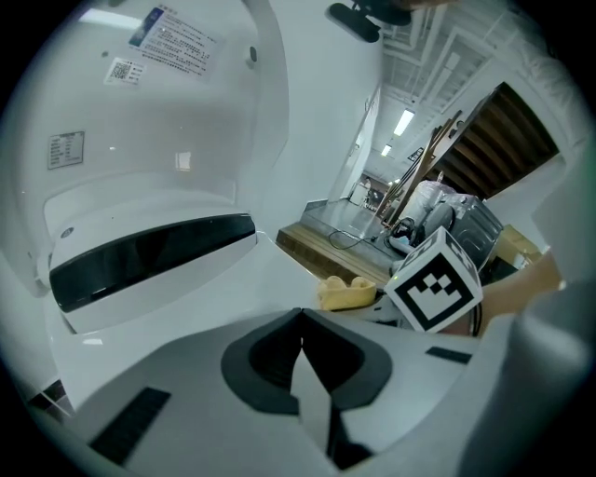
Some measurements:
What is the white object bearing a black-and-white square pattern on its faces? It is a cube with fiducial markers on it.
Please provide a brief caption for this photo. Gripper facing a glossy white fixture indoors
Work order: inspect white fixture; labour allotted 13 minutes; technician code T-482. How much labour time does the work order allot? 13 minutes
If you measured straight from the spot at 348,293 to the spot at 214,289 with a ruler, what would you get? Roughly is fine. about 19 centimeters
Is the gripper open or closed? It appears closed.
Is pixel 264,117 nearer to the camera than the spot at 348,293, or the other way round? the spot at 348,293
